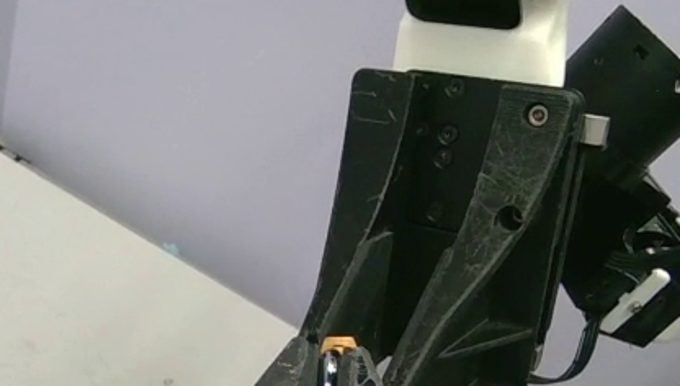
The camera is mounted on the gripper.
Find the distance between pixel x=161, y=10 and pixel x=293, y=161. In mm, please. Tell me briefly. Measured in 3D, the distance from pixel x=161, y=10 to pixel x=293, y=161 is 229 mm.
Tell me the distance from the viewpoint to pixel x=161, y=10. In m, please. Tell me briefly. From the lens, pixel x=161, y=10 is about 0.852 m away.
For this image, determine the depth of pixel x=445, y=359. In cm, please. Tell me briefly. The camera sees pixel x=445, y=359 at a depth of 19.6 cm.
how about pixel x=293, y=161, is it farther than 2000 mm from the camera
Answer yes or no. No
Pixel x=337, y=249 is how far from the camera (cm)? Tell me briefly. Along the camera's viewing axis, pixel x=337, y=249 is 21.7 cm out.
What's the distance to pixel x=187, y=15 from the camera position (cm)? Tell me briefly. The z-distance from the camera to pixel x=187, y=15 is 84.3 cm.
